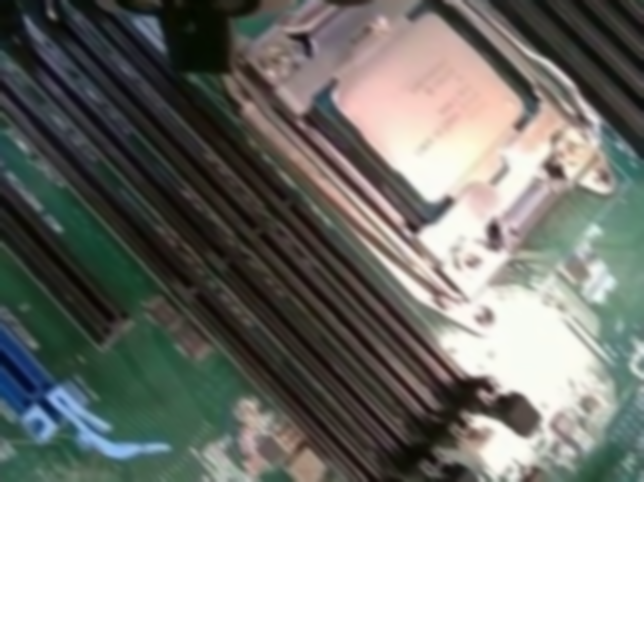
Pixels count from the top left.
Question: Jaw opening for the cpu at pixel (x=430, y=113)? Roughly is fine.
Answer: approx. 39 mm

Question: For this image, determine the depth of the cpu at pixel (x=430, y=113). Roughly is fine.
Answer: approx. 172 mm

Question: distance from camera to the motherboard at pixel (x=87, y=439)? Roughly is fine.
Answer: approx. 127 mm

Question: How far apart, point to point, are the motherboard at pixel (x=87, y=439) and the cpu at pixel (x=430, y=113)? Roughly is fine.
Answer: approx. 111 mm

